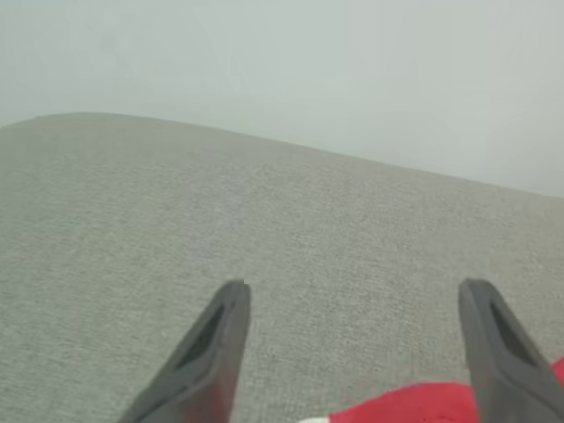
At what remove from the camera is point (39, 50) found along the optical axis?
24.51 inches

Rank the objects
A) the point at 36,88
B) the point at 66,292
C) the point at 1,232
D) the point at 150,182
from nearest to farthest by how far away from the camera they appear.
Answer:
1. the point at 66,292
2. the point at 1,232
3. the point at 150,182
4. the point at 36,88

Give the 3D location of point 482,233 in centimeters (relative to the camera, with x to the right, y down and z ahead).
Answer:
(12.8, 1.4, 32.5)

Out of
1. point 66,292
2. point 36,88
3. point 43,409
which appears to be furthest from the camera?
point 36,88

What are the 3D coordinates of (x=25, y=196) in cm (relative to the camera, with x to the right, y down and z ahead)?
(-15.1, -0.7, 33.4)

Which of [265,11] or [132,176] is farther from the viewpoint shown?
[265,11]

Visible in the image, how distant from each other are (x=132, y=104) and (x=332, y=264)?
16.41 inches

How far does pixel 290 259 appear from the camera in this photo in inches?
11.17

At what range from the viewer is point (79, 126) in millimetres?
448

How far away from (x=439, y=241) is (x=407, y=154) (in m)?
0.275

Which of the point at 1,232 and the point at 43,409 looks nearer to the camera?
the point at 43,409

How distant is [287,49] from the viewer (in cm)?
56.1

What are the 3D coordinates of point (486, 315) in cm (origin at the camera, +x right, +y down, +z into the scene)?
(3.8, 1.9, 9.3)

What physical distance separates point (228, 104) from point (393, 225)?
324 millimetres

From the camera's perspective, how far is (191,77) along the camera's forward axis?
596 millimetres

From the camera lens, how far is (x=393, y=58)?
539mm

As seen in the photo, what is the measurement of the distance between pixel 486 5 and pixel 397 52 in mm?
92

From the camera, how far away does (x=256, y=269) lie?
0.275 meters

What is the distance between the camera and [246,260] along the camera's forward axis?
0.282 m

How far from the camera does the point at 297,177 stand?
15.03 inches

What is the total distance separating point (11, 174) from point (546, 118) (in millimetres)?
477

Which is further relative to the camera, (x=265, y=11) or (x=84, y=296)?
(x=265, y=11)

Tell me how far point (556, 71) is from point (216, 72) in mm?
346
